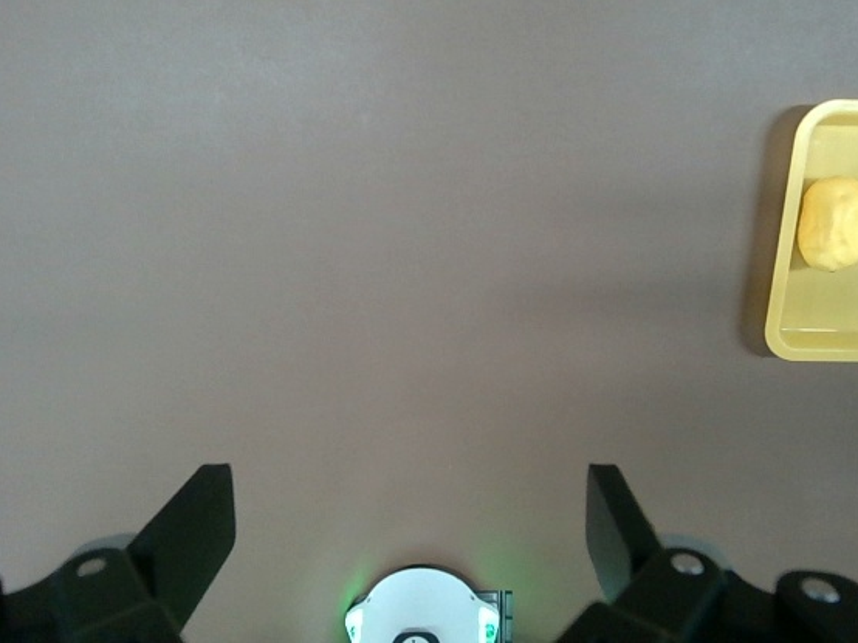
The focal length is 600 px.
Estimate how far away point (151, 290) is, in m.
0.635
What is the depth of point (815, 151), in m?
0.578
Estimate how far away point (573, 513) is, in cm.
68.4
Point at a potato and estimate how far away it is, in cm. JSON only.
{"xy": [838, 213], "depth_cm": 56.6}
